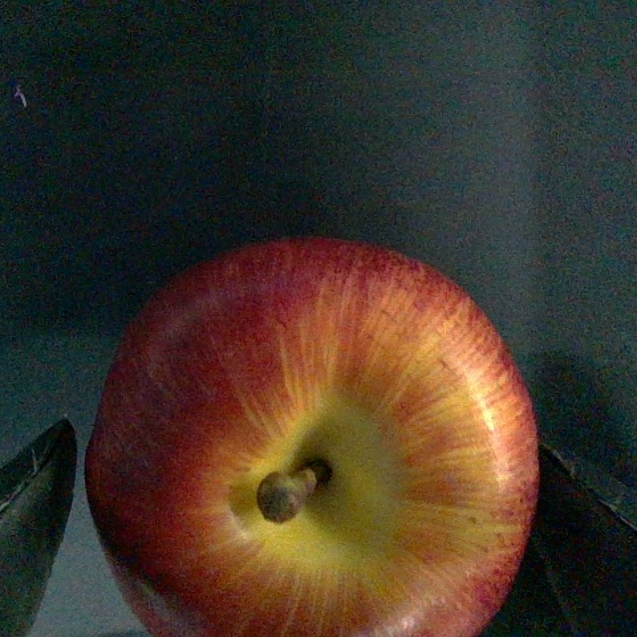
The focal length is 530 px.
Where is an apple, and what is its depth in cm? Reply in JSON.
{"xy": [224, 385], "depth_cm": 7.0}
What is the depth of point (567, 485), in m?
0.083
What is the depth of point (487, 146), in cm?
13.0
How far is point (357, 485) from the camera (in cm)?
7.3
